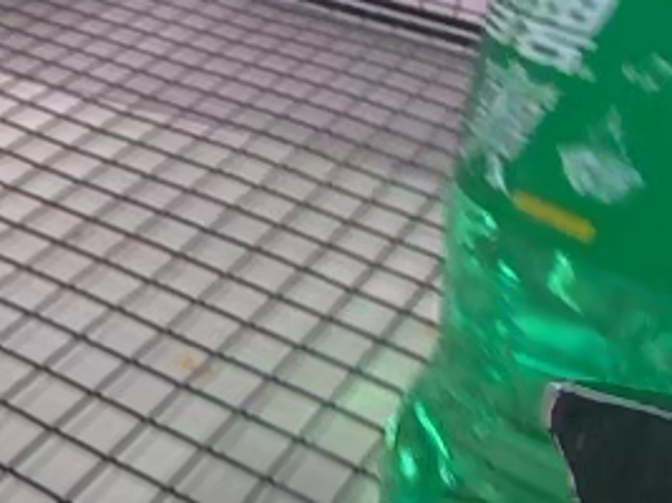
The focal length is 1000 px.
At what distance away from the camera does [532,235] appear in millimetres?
119

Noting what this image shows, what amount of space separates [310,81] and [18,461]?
0.657 feet

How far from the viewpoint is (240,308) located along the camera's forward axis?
0.795 ft

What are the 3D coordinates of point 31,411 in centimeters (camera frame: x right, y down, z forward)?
(-6.4, 3.4, 20.0)

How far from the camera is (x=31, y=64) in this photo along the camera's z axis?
0.33 metres

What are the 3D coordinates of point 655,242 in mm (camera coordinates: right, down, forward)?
(32, -1, 111)

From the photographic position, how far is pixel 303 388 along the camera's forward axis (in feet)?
0.73

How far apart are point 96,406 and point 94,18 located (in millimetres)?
211

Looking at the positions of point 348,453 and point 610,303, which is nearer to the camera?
point 610,303

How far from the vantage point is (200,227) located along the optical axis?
0.881 ft

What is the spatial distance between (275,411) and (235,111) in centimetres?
13.8

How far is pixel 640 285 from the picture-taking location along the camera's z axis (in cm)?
11.3

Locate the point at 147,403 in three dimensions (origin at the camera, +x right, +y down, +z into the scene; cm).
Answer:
(-4.0, 3.3, 20.9)

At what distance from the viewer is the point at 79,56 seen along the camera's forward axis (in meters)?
0.34

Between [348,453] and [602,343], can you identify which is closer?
[602,343]

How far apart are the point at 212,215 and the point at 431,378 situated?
0.14 meters

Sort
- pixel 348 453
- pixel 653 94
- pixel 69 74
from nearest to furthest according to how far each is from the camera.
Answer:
pixel 653 94 < pixel 348 453 < pixel 69 74

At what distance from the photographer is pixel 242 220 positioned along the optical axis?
274mm

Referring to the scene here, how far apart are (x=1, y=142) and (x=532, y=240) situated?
0.21 m

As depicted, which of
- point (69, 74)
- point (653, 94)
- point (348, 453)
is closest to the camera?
point (653, 94)

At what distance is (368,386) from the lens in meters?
0.23
